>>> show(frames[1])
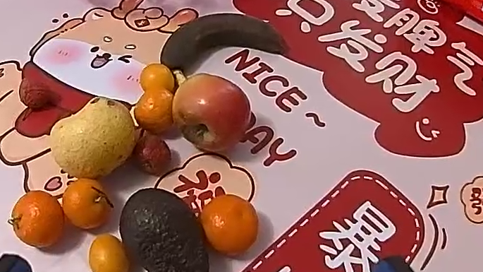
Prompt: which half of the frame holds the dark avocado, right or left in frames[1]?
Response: Left

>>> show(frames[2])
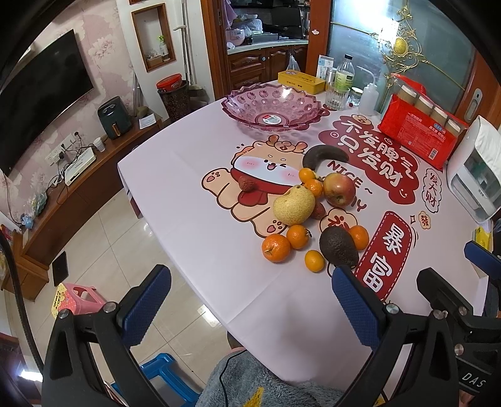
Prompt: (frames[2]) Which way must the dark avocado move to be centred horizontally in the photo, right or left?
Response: Left

